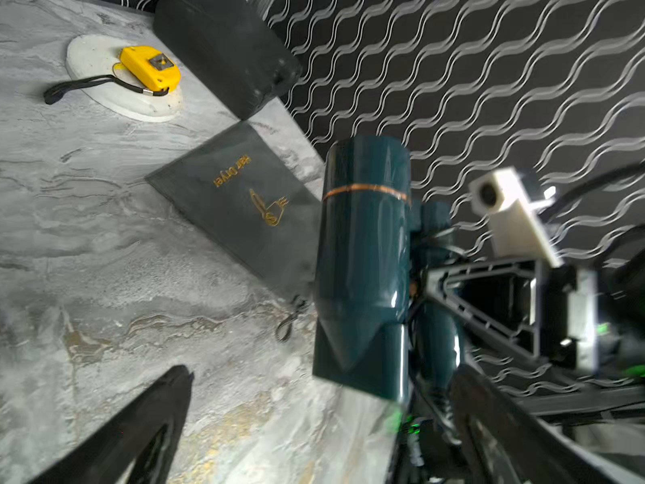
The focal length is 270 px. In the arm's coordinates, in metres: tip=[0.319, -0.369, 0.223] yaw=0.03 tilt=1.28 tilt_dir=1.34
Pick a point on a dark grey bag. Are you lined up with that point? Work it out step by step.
Dark grey bag: at (231, 187)
Spot straight below the gripper: (150, 437)
Gap right in the image ≈ 0.000 m
Gap up in the image ≈ 0.272 m
Image right, in the arm's axes = (cos(yaw), sin(yaw)) = (cos(0.03), sin(0.03)) = (1.000, 0.030)
Image up, in the arm's axes = (-sin(yaw), cos(yaw)) = (-0.030, 1.000)
Move = gap right · image right + gap up · image up = 0.000 · (1.000, 0.030) + 0.272 · (-0.030, 1.000) = (-0.008, 0.272) m
New position = tip + move = (0.319, -0.369) + (-0.008, 0.272) = (0.311, -0.097) m
Distance to move = √((-0.008)² + 0.272²) = 0.272 m
Lined up (within 0.02 m)? 0.272 ≥ 0.02, so no
